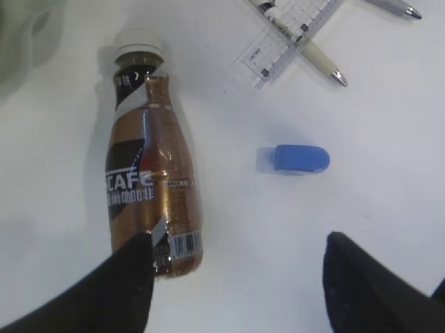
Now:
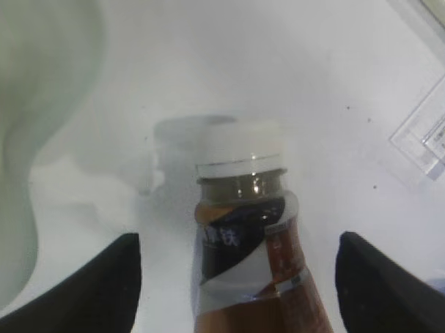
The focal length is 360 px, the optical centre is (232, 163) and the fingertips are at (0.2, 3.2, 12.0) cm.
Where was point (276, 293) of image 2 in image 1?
[149, 107]
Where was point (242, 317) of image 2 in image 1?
[131, 116]
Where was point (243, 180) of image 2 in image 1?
[136, 54]
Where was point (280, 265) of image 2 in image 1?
[152, 95]
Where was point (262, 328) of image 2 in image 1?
[140, 120]
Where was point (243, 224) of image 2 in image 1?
[133, 73]
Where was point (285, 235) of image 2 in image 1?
[157, 84]
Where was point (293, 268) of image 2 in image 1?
[161, 100]
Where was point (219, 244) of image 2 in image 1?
[122, 86]
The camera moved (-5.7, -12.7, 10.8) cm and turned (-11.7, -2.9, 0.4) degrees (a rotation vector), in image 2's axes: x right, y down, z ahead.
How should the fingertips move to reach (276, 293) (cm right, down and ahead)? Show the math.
Match in image 1: (149, 107)
Lens distortion: small
Corrected for the turn = (149, 107) rotated by (11.7, 2.9, -0.4) degrees = (163, 30)
Parallax in y = 30 - 293 = -263 px
Pixels from centre = 30 - 163 = -133 px
Depth = (focal length * move down - pixels from centre * move ahead) / parallax = (360 * (-12.7) - (-133) * 10.8) / (-263) = (-4572 - (-1436.4)) / (-263) = -3135.6 / (-263) = 11.9 cm
Right of the camera = (x - centre x) * depth / focal length = (276 - 232) * 11.9 / 360 = 1.5 cm
Down from the camera = (y - centre y) * depth / focal length = (293 - 163) * 11.9 / 360 = 4.3 cm
From the fingertips = (right, down, depth) - fingertips = (1.5, 4.3, 11.9) - (0.2, 3.2, 12.0) = (1.3, 1.1, -0.1) cm
Would the fingertips close on that exact spot? yes
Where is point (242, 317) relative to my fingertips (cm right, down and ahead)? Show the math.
Match in image 1: (131, 116)
Lens distortion: small
Corrected for the turn = (131, 116) rotated by (11.7, 2.9, -0.4) degrees = (145, 40)
Parallax in y = 40 - 317 = -277 px
Pixels from centre = 40 - 163 = -123 px
Depth = (focal length * move down - pixels from centre * move ahead) / parallax = (360 * (-12.7) - (-123) * 10.8) / (-277) = (-4572 - (-1328.4)) / (-277) = -3243.6 / (-277) = 11.7 cm
Right of the camera = (x - centre x) * depth / focal length = (242 - 232) * 11.7 / 360 = 0.3 cm
Down from the camera = (y - centre y) * depth / focal length = (317 - 163) * 11.7 / 360 = 5.0 cm
From the fingertips = (right, down, depth) - fingertips = (0.3, 5.0, 11.7) - (0.2, 3.2, 12.0) = (0.1, 1.8, -0.3) cm
Would the fingertips close on that exact spot? maybe
